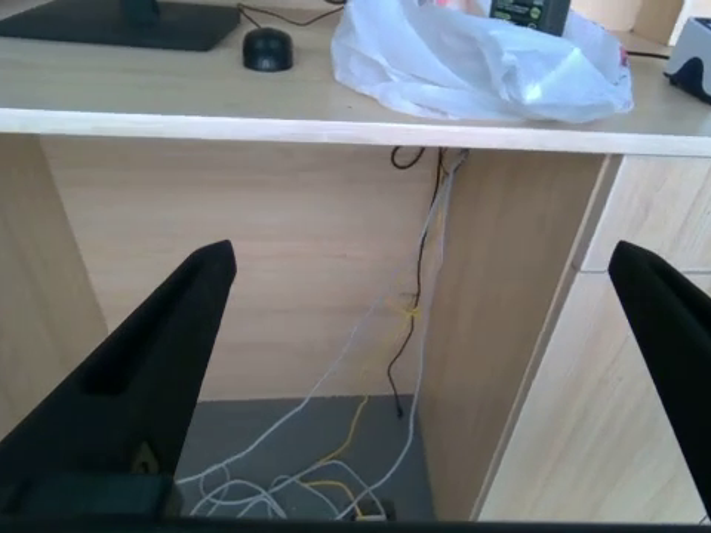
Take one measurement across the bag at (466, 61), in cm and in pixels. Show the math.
Physical span ≈ 29.2 cm
Edge pixels: (333, 52), (630, 74)
Apparent span = √((630 - 333)² + (74 - 52)²) = 298 px
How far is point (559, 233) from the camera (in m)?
0.510
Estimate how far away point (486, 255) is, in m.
0.718
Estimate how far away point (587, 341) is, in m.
0.561
